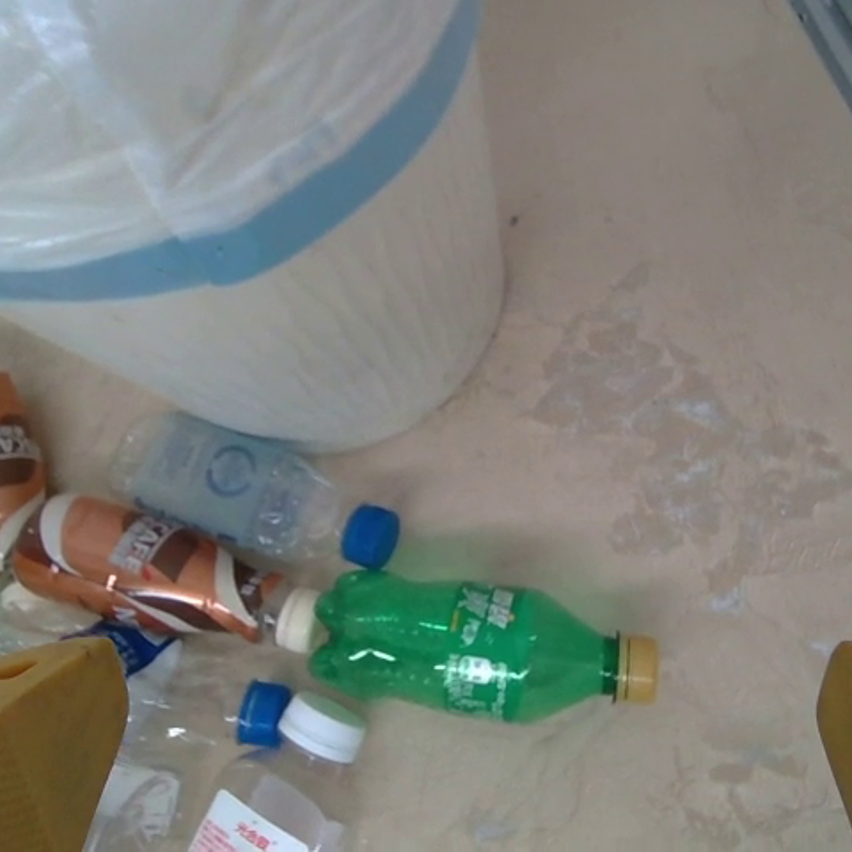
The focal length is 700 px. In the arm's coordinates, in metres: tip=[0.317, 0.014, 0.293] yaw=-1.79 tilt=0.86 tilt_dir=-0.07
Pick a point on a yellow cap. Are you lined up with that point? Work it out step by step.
Yellow cap: at (638, 678)
Spot straight below the gripper: (566, 689)
Offset right in the image ≈ 0.031 m
Offset up in the image ≈ 0.005 m
Image right, in the arm's axes = (cos(yaw), sin(yaw)) = (cos(-1.79), sin(-1.79)) = (-0.217, -0.976)
Image up, in the arm's axes = (-sin(yaw), cos(yaw)) = (0.976, -0.217)
Move = offset right · image right + offset up · image up = 0.031 · (-0.217, -0.976) + 0.005 · (0.976, -0.217) = (-0.002, -0.031) m
New position = tip + move = (0.317, 0.014) + (-0.002, -0.031) = (0.315, -0.017) m
Length of the move = √((-0.002)² + (-0.031)²) = 0.031 m
Lined up (within 0.02 m)? 0.031 ≥ 0.02, so no
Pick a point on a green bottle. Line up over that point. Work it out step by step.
Green bottle: at (476, 648)
Spot straight below the gripper: (566, 689)
Offset right in the image ≈ -0.038 m
Offset up in the image ≈ 0.017 m
Image right, in the arm's axes = (cos(yaw), sin(yaw)) = (cos(-1.79), sin(-1.79)) = (-0.217, -0.976)
Image up, in the arm's axes = (-sin(yaw), cos(yaw)) = (0.976, -0.217)
Move = offset right · image right + offset up · image up = -0.038 · (-0.217, -0.976) + 0.017 · (0.976, -0.217) = (0.025, 0.033) m
New position = tip + move = (0.317, 0.014) + (0.025, 0.033) = (0.342, 0.047) m
Length of the move = √(0.025² + 0.033²) = 0.041 m
Lined up already (within 0.02 m)? 0.041 ≥ 0.02, so no
